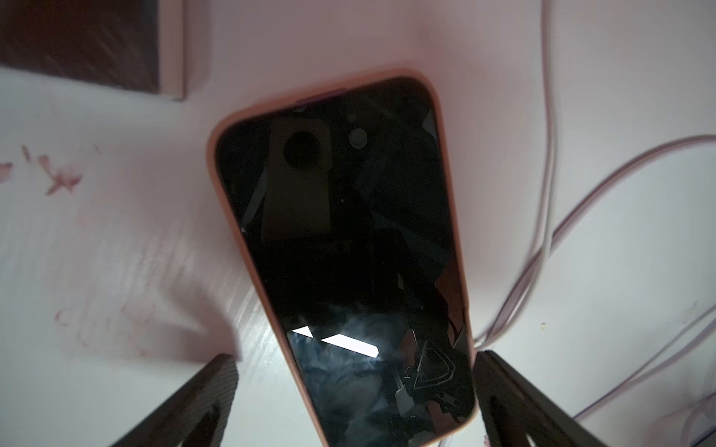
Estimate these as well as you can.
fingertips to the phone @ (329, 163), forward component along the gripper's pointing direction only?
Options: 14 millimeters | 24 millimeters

24 millimeters

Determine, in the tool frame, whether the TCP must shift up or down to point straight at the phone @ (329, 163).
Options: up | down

up

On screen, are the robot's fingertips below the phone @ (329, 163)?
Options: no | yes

yes

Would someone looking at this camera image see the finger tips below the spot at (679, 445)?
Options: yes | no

no

